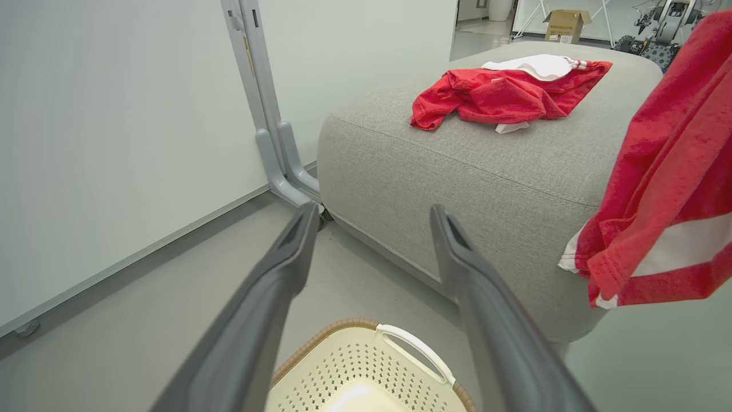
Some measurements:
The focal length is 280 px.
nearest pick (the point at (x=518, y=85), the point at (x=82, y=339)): point at (x=518, y=85)
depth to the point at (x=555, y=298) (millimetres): 367
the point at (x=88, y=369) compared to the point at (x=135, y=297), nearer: point at (x=88, y=369)
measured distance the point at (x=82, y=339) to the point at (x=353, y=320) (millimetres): 594
